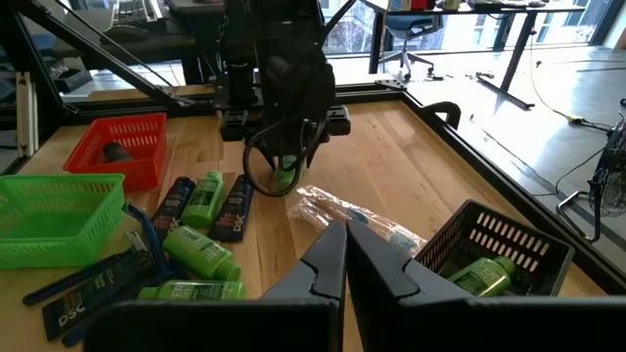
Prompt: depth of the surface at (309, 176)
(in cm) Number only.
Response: 50.0

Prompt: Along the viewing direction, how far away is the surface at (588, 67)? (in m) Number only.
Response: 3.661

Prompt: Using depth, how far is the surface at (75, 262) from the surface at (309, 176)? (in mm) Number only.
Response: 311

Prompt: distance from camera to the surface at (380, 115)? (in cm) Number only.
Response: 68.4

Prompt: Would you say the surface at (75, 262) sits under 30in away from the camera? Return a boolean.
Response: true

